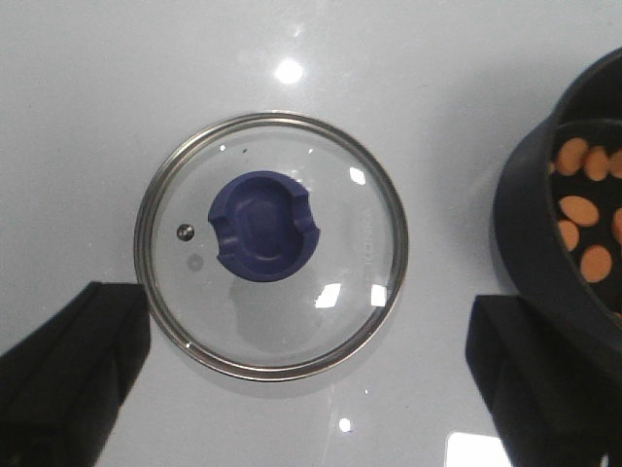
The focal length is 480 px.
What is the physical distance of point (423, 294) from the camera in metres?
0.301

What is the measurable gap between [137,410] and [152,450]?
0.025 metres

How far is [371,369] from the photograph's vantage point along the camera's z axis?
0.290 metres

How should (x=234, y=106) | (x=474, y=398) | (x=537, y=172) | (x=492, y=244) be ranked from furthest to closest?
(x=234, y=106) → (x=492, y=244) → (x=474, y=398) → (x=537, y=172)

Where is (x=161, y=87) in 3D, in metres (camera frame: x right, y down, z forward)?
(-0.104, -0.086, 0.331)

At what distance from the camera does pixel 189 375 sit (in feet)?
0.948

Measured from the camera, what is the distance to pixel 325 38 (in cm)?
34.0

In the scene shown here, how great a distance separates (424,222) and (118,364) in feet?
0.822

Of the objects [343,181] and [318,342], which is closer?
[318,342]

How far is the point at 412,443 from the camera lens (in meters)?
0.282

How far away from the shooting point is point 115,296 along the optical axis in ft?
0.319

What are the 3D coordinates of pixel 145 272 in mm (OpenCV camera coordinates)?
(-103, 38, 296)

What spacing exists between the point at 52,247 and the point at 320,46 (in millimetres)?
223

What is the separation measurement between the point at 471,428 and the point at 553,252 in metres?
0.120

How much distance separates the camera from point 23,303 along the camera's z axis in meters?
0.298

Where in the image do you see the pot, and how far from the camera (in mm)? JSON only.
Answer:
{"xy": [559, 243], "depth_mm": 227}

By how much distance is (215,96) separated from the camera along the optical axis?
32.9 cm

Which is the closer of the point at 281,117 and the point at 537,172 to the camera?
the point at 537,172

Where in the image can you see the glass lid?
(272, 243)
